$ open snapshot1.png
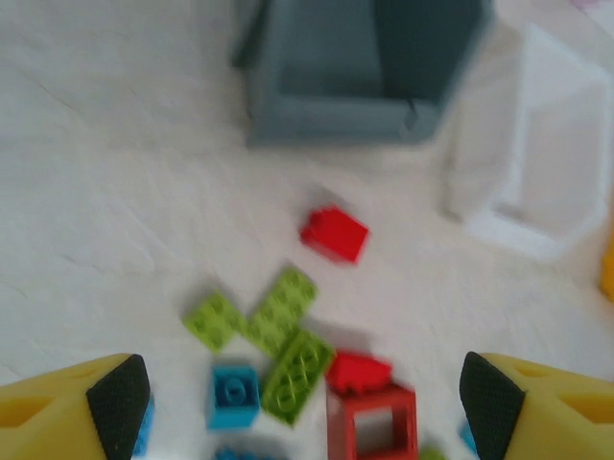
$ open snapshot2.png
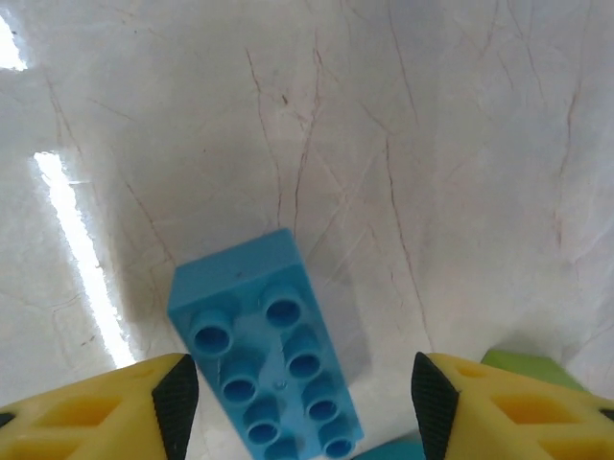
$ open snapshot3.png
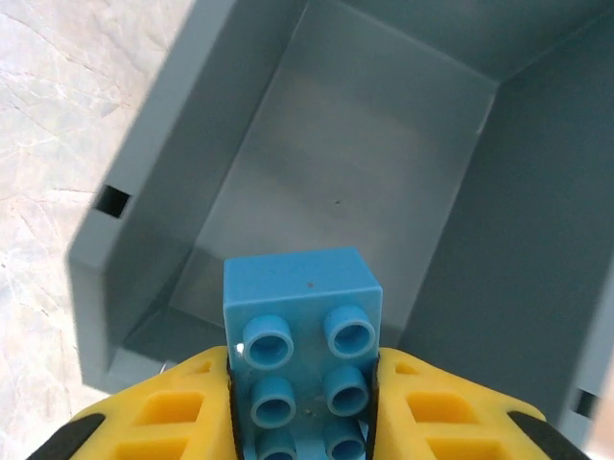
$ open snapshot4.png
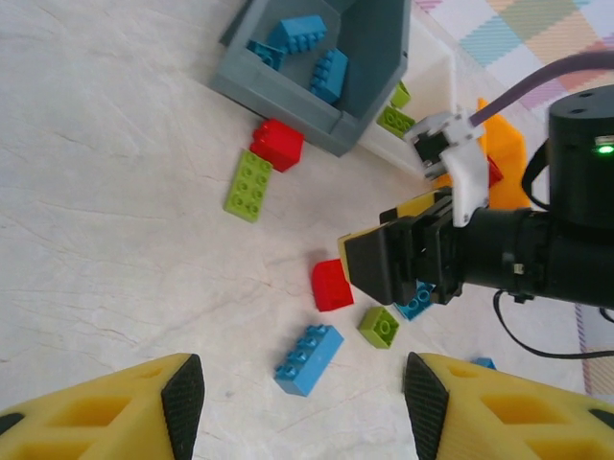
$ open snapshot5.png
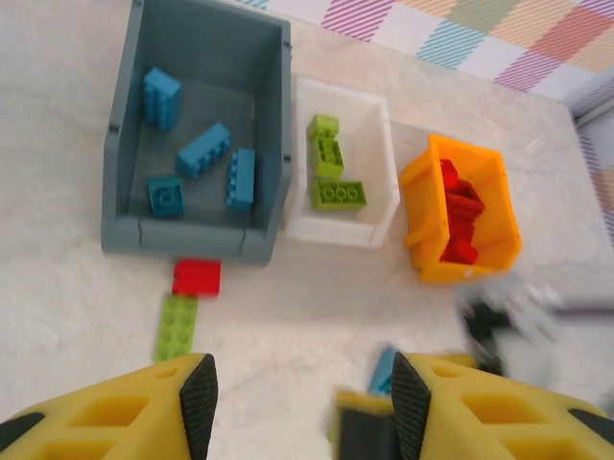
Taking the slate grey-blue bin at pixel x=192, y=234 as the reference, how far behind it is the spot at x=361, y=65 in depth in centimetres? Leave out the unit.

24.6

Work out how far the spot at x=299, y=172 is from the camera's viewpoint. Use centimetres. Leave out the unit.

38.4

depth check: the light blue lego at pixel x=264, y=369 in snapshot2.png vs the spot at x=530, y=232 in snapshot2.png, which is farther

spot at x=530, y=232 in snapshot2.png

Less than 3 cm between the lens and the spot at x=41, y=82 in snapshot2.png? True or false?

False

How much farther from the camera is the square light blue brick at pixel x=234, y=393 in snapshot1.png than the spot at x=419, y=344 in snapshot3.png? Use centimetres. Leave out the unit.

6.4

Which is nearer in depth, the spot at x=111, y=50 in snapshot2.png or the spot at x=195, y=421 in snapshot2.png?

spot at x=111, y=50 in snapshot2.png

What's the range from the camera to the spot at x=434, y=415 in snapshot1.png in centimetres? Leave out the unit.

33.9

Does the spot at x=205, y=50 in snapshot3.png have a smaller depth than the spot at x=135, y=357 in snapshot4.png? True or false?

True

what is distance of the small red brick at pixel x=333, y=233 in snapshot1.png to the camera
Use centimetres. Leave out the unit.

28.1

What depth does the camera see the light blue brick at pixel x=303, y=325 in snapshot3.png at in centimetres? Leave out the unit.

7.5

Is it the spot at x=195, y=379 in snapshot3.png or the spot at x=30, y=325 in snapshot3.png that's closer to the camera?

spot at x=195, y=379 in snapshot3.png

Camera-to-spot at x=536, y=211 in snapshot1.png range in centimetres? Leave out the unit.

36.6

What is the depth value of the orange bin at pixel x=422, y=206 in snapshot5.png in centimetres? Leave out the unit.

47.9

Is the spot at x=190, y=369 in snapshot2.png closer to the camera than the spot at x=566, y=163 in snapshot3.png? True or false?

True

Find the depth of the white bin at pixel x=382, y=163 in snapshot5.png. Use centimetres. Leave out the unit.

44.5

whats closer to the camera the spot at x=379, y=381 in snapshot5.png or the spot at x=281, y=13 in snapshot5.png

spot at x=379, y=381 in snapshot5.png

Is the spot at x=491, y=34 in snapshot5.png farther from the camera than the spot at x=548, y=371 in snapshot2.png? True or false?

True

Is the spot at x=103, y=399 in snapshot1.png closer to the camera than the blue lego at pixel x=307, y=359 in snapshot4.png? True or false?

True

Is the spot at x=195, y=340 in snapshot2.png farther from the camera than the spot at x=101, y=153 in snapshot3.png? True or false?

False

